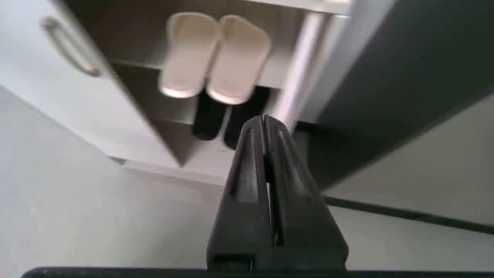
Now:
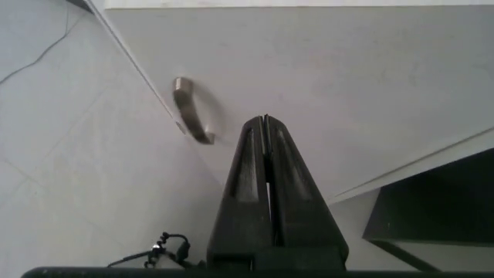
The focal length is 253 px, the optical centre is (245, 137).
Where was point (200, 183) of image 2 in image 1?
[149, 207]
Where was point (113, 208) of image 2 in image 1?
[67, 260]
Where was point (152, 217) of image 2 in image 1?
[110, 254]
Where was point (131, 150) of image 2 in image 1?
[70, 198]
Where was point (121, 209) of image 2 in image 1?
[76, 259]
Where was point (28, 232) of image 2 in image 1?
out of view
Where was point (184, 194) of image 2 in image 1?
[137, 222]
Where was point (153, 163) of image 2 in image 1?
[97, 203]
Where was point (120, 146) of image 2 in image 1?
[56, 198]
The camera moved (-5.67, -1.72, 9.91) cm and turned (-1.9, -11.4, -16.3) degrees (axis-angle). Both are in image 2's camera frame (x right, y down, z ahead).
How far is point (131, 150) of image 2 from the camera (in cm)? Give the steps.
Same point in image 1: (70, 198)
Lens distortion: small
With the camera's turn undone = (70, 198) rotated by (1.9, 11.4, 16.3) degrees = (129, 144)
Parallax in y = 144 - 150 = -6 px, too small to triangulate
Estimated depth ≈ 90.6 cm
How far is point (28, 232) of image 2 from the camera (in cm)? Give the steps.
Same point in image 1: out of view, so can't triangulate
Estimated depth ≈ 83.7 cm
